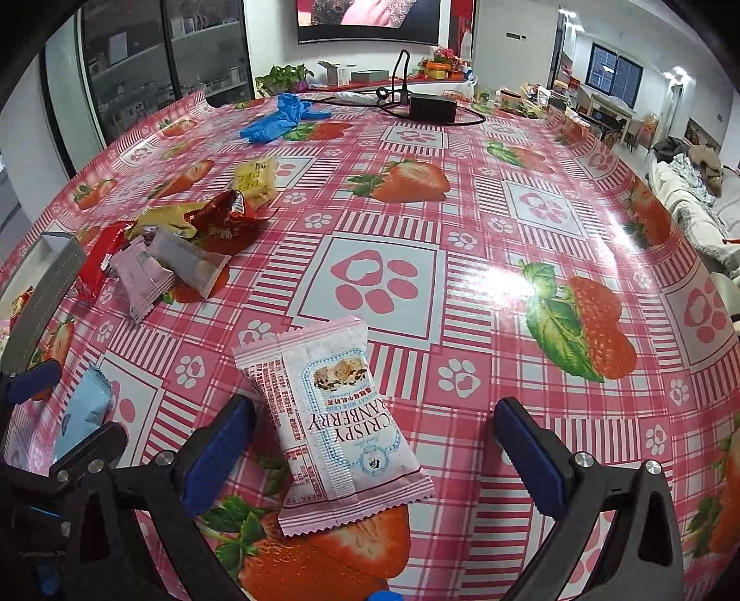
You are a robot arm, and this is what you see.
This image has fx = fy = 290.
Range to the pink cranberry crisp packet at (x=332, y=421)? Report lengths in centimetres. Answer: 9 centimetres
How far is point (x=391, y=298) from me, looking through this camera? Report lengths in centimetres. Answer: 14 centimetres
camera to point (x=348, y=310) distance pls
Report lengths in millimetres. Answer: 139 millimetres
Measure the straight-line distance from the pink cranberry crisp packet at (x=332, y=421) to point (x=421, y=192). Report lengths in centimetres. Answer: 18 centimetres
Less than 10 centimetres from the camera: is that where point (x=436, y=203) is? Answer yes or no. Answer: no
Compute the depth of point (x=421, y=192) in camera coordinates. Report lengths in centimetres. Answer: 20 centimetres
